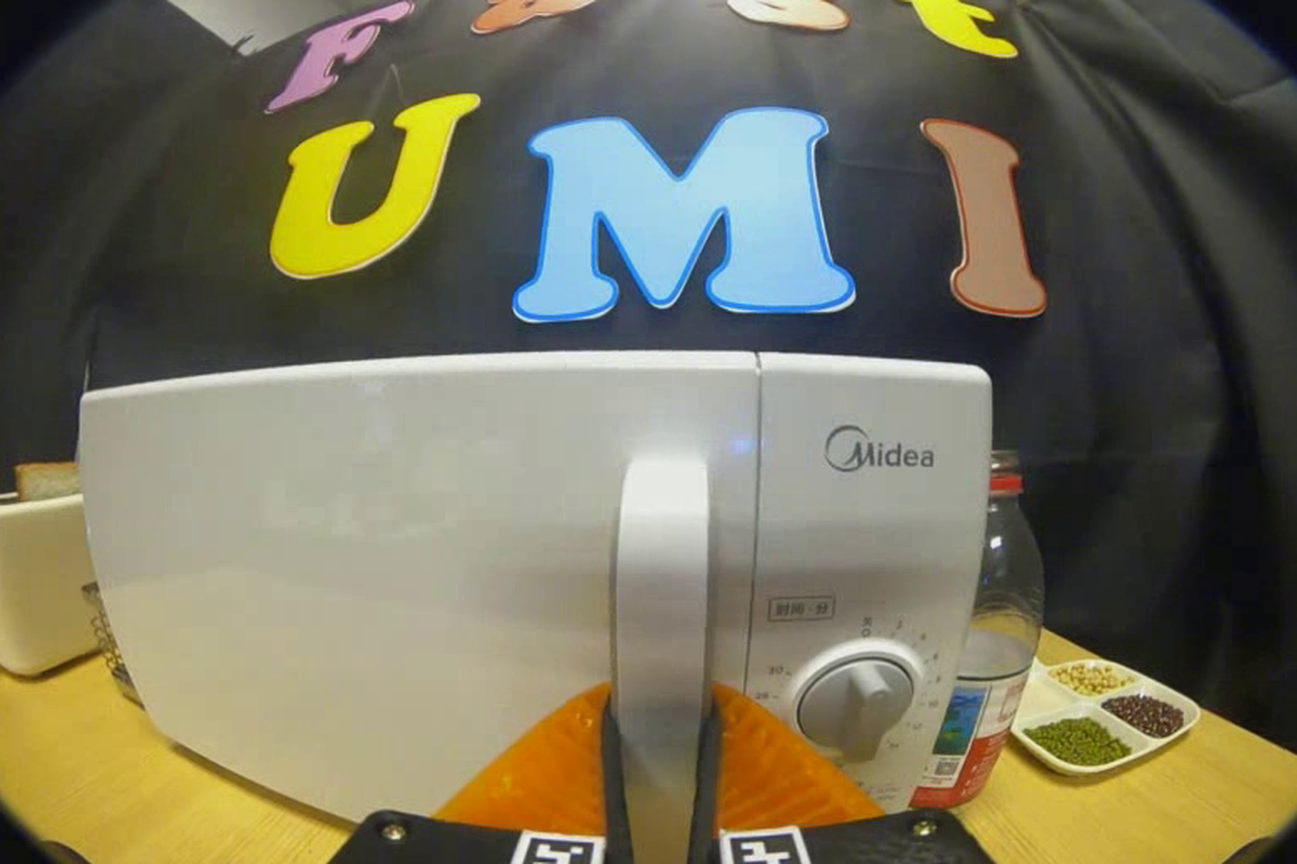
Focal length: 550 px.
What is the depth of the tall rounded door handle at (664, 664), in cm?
12.0
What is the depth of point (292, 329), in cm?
54.1
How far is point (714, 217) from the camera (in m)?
0.499
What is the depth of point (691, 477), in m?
0.132
